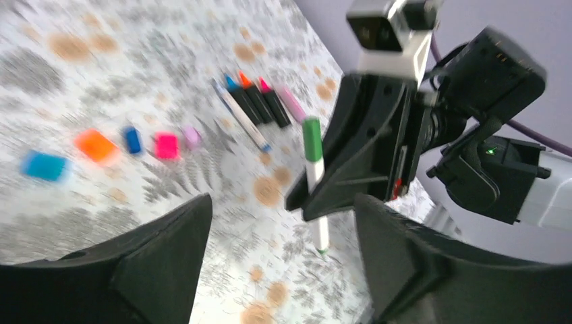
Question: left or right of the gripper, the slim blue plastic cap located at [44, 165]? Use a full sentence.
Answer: To center on the slim blue plastic cap located at [44, 165], the arm must translate left.

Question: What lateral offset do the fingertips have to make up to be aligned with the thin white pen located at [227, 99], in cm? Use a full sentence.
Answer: The lateral shift required before the jaws line up with the thin white pen located at [227, 99] is 9.1 centimetres to the left.

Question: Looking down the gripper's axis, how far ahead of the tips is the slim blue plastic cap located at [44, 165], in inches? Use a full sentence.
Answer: The along-axis distance from the fingertips to the slim blue plastic cap located at [44, 165] works out to 4.1 inches.

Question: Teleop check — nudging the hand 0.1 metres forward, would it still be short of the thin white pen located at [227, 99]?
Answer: Yes.

